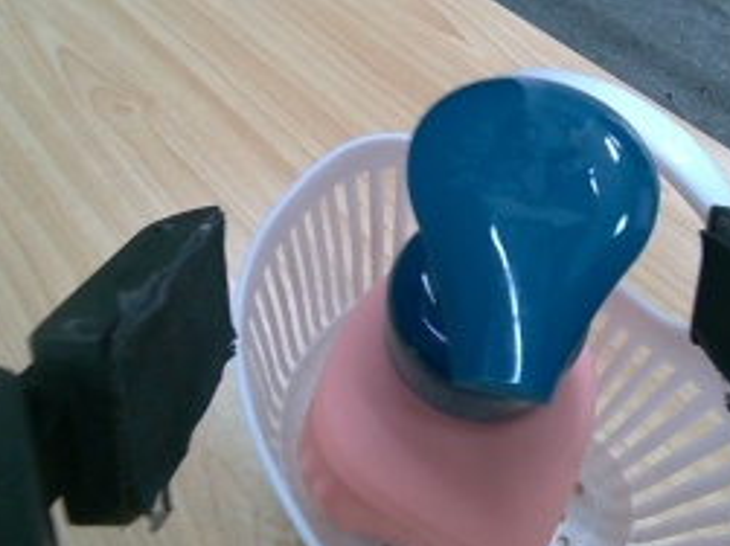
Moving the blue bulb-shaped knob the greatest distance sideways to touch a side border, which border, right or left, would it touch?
left
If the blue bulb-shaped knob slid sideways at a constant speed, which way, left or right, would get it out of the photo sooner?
right
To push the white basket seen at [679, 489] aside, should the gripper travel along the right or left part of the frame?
right
